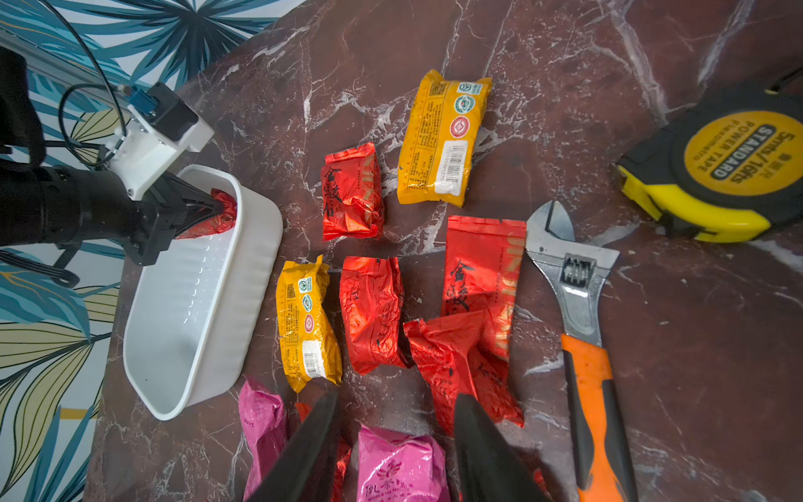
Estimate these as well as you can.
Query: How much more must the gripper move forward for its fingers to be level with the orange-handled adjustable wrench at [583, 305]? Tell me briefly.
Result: 8.2 cm.
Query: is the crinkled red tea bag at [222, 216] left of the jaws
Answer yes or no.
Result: yes
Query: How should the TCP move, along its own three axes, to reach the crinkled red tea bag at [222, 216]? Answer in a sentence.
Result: Measured from the fingertips in the end effector's frame, the crinkled red tea bag at [222, 216] lies 22.1 cm left, 4.0 cm down and 27.2 cm forward.
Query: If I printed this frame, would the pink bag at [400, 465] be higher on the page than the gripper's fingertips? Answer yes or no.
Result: No.
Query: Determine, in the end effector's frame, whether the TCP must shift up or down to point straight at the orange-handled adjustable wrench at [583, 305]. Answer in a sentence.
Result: To aim directly at the orange-handled adjustable wrench at [583, 305], the end effector must shift, in its own frame, down.
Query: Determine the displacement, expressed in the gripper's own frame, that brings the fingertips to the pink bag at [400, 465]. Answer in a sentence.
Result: The fingertips will meet the pink bag at [400, 465] after a gripper-frame move of 0.3 cm right, 10.4 cm down and 3.8 cm forward.
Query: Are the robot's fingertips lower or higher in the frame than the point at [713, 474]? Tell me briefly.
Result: In the frame, the robot's fingertips appear higher than the point at [713, 474].
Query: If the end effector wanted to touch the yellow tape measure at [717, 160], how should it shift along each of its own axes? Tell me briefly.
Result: Should be 16.0 cm right, 6.1 cm up and 8.2 cm forward.
